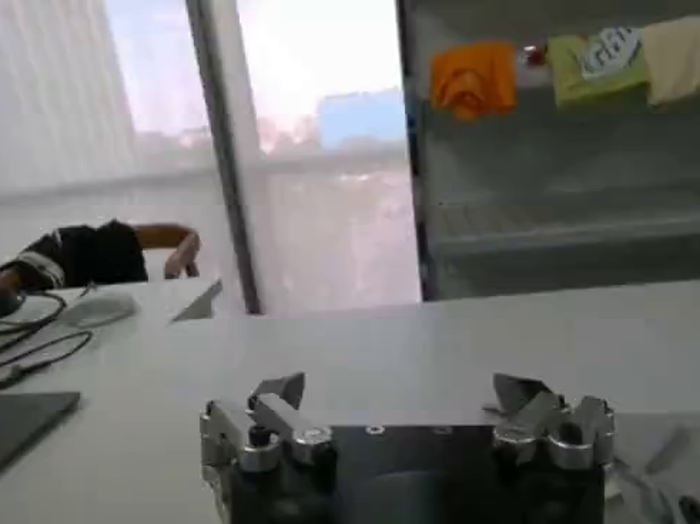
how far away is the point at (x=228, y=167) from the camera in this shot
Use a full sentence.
The picture puts the point at (x=228, y=167) at a depth of 1.77m.

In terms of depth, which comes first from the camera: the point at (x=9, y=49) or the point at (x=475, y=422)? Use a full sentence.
Out of the point at (x=9, y=49) and the point at (x=475, y=422), closest to the camera is the point at (x=475, y=422).

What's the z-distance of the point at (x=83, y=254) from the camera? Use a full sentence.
From the lens, the point at (x=83, y=254) is about 1.61m away.

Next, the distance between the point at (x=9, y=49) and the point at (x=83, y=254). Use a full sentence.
Measured point to point, the point at (x=9, y=49) and the point at (x=83, y=254) are 0.88m apart.

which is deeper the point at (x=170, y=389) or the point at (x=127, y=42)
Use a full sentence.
Of the point at (x=170, y=389) and the point at (x=127, y=42), the more remote from the camera is the point at (x=127, y=42).

